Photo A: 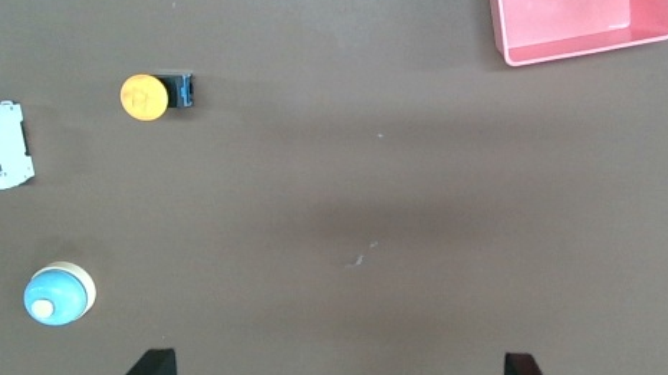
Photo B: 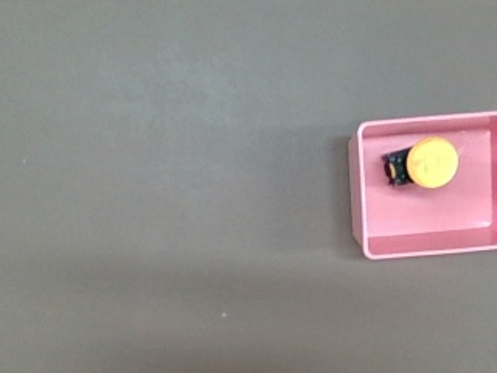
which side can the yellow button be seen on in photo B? right
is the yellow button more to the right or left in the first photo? left
